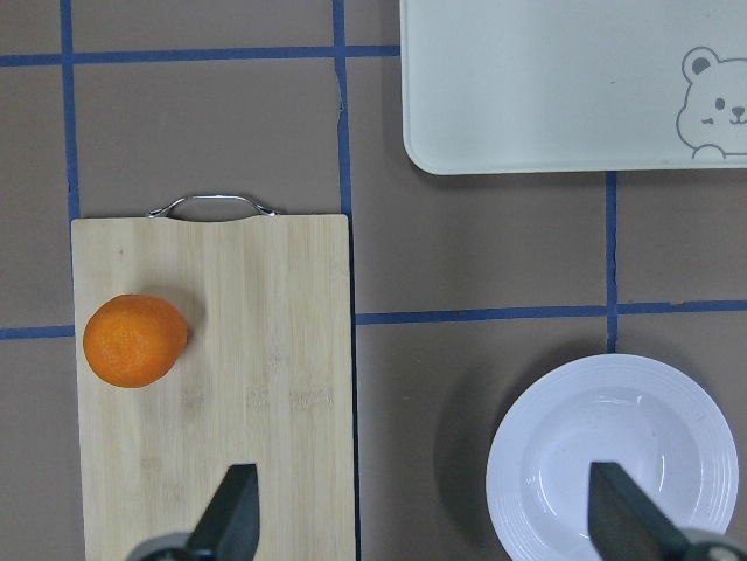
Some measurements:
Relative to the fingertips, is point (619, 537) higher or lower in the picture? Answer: In the picture, point (619, 537) appears lower than the fingertips.
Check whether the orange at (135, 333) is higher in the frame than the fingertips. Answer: Yes.
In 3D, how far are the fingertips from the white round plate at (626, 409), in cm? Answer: Around 40.0 cm to the white round plate at (626, 409).
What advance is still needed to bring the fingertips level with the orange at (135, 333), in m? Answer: Roughly 0.251 m ahead of the tips.
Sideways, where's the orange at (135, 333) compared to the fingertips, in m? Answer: Maybe 0.198 m to the left.
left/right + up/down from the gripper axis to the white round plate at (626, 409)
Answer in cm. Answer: In gripper coordinates, pointing the fingers straight at the white round plate at (626, 409) calls for a shift of 21.2 cm to the right and 9.5 cm down.
